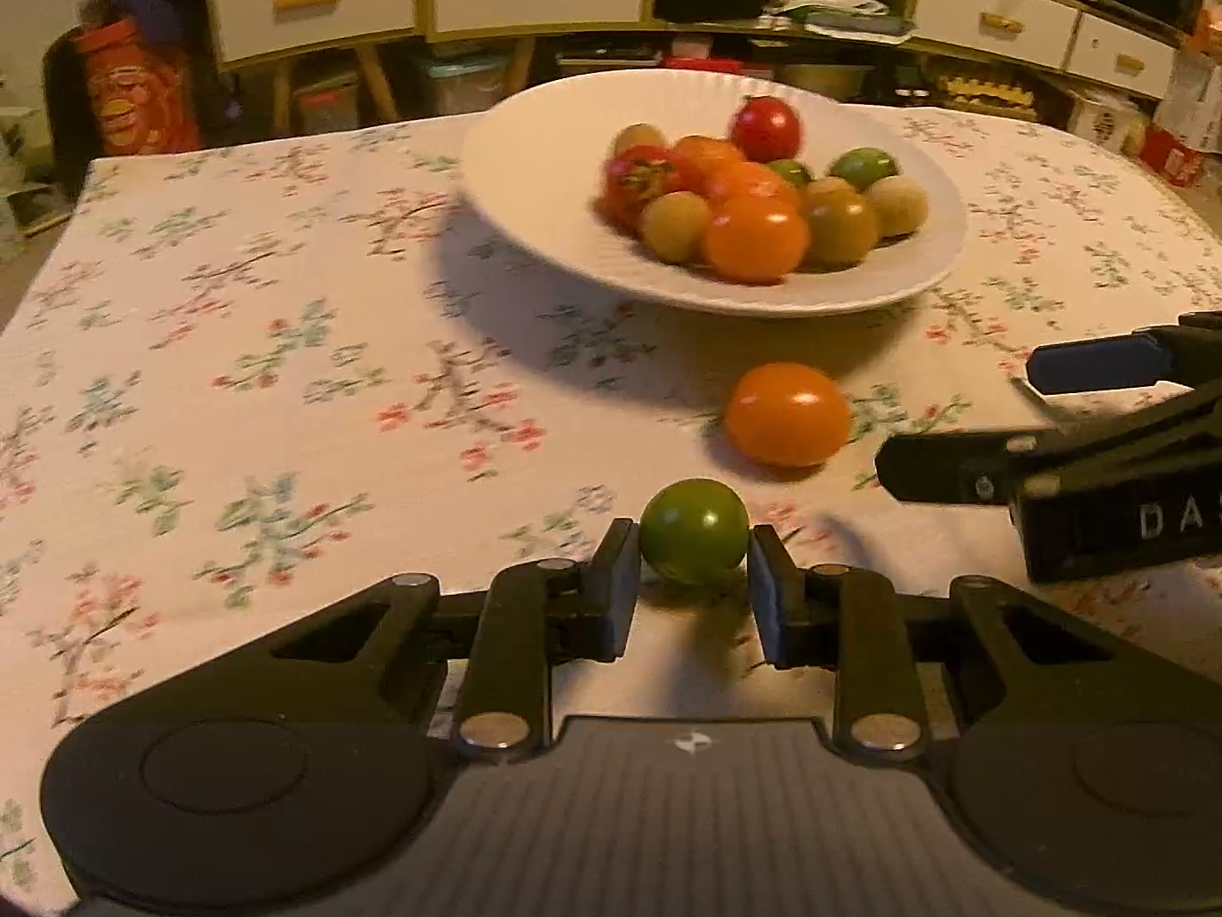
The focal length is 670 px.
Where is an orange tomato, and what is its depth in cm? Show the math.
Pixel: (788, 414)
Opposite edges: (729, 398), (849, 438)
Span in pixels = sqrt((849 - 729)^2 + (438 - 398)^2) = 126 px
Actual span ≈ 3.8 cm
Depth = focal length * actual span / span in pixels = 670 * 3.8 / 126 = 20.2 cm
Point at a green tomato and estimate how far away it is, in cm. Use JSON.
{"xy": [695, 529], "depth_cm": 14.5}
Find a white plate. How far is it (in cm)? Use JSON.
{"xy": [552, 133], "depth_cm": 28.4}
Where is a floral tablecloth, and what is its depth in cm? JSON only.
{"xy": [268, 329], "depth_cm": 21.8}
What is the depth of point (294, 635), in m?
0.07
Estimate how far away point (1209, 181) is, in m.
1.49
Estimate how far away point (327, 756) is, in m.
0.05
